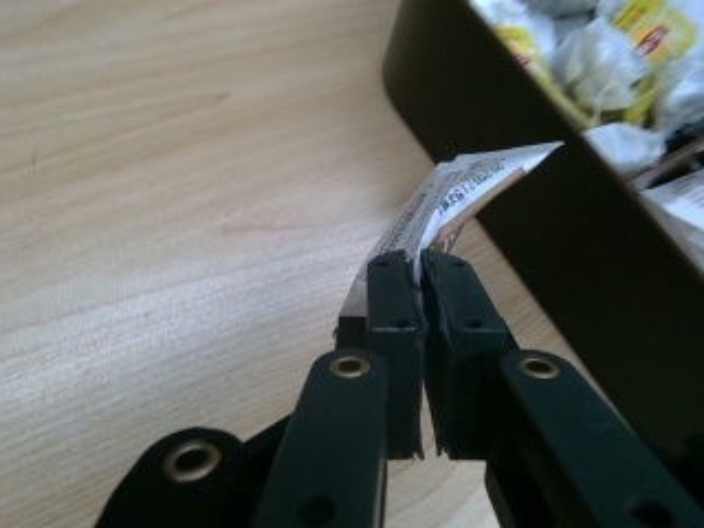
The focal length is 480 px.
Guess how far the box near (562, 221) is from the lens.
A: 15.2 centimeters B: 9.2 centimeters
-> A
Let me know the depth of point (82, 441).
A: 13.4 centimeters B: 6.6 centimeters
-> A
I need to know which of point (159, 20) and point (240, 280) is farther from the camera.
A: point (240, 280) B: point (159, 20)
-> B
